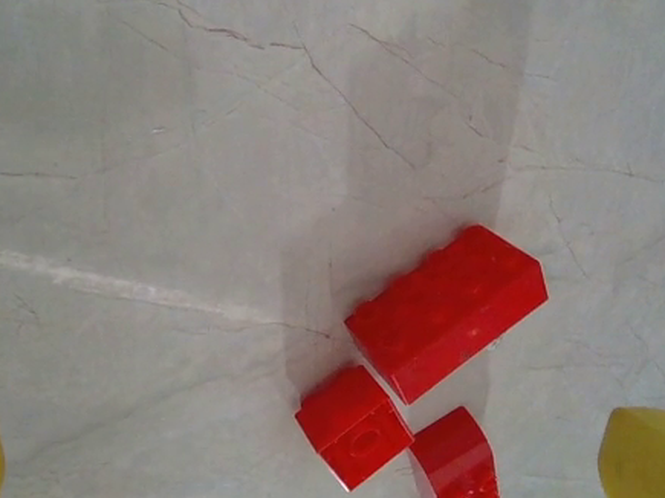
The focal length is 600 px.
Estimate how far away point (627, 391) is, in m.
0.334
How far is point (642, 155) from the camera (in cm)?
25.1
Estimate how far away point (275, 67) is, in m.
0.166
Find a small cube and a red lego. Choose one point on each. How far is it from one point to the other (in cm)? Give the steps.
Small cube: pixel (451, 454), depth: about 25.6 cm
Red lego: pixel (473, 287), depth: about 20.3 cm
Difference in the image plane: about 7.8 cm
Depth difference = 25.6 - 20.3 = 5.3 cm
Straight-line distance = sqrt(difference in the image plane^2 + depth difference^2) = sqrt(7.8^2 + 5.3^2) = 9.4 cm
